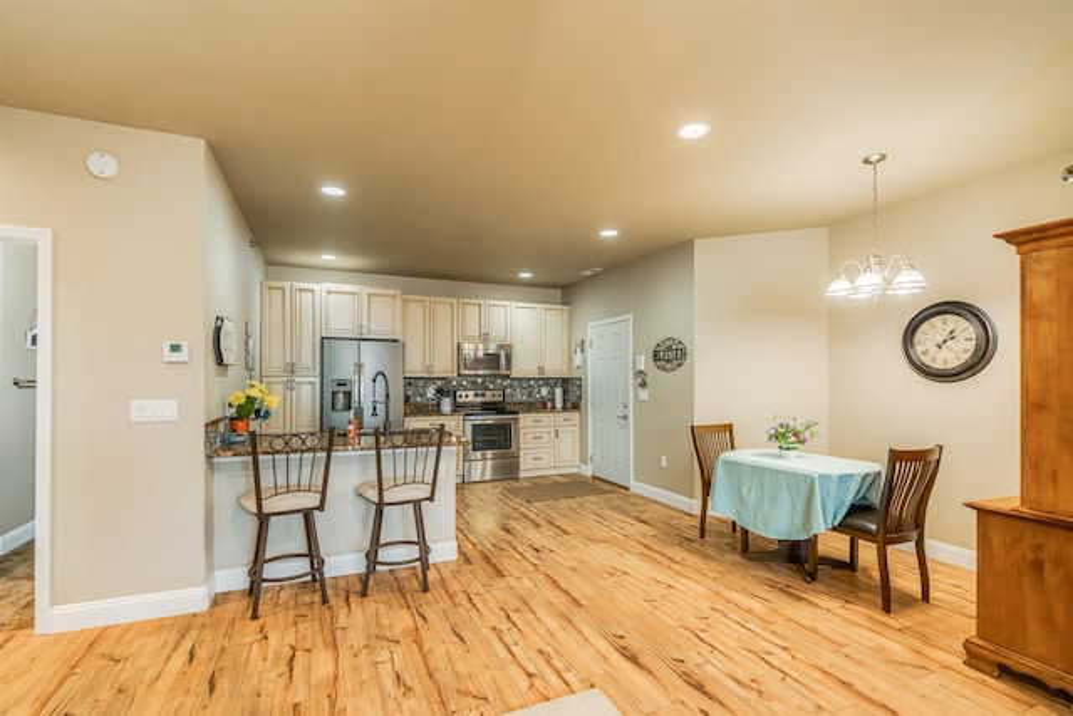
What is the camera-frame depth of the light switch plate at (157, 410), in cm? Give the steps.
Opposite edges: (130, 410), (178, 410)
True size across the view: about 26.7 cm
Apparent size = 178 - 130 = 48 px
Focal length: about 510 px
Depth = focal length * true size / apparent size = 510 * 26.7 / 48 = 283.7 cm
